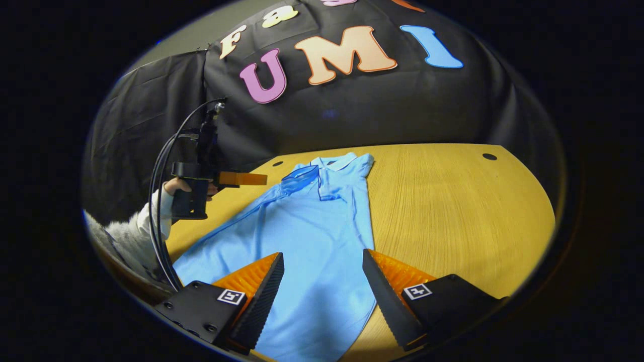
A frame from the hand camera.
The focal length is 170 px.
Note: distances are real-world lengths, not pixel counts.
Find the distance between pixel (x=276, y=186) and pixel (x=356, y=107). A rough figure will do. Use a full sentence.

The actual distance between pixel (x=276, y=186) and pixel (x=356, y=107) is close to 44 centimetres.

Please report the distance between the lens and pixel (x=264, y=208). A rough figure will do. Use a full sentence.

The depth at pixel (x=264, y=208) is 36 centimetres.

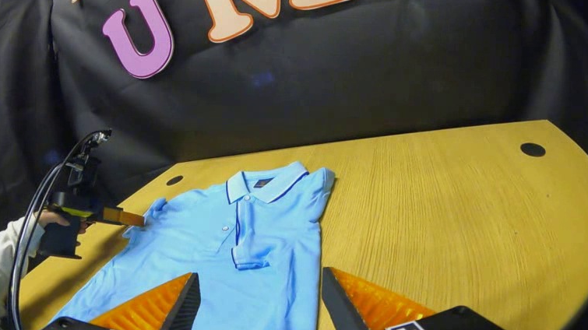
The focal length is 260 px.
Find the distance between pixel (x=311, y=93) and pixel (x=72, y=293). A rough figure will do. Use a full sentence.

The actual distance between pixel (x=311, y=93) and pixel (x=72, y=293) is close to 67 centimetres.

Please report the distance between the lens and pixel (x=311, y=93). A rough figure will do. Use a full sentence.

The depth at pixel (x=311, y=93) is 53 centimetres.

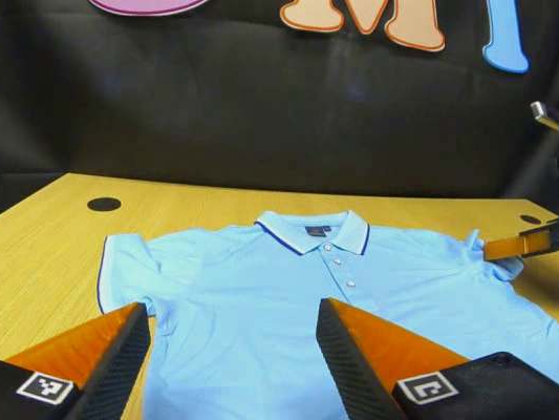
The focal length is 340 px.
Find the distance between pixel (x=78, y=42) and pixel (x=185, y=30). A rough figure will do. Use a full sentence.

The actual distance between pixel (x=78, y=42) and pixel (x=185, y=30) is close to 19 centimetres.

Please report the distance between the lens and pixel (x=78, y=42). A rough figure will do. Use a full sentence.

The depth at pixel (x=78, y=42) is 43 centimetres.

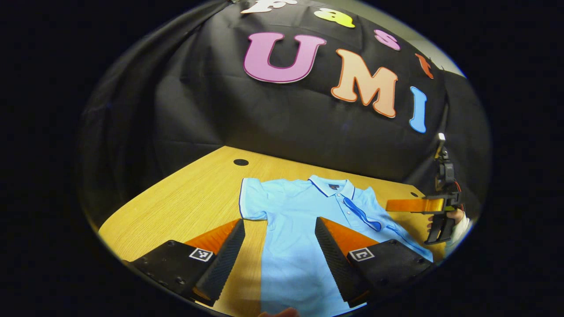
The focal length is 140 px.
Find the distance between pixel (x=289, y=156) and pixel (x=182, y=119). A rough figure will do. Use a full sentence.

The actual distance between pixel (x=289, y=156) and pixel (x=182, y=119) is close to 51 centimetres.

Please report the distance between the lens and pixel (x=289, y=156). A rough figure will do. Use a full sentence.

The depth at pixel (x=289, y=156) is 57 centimetres.

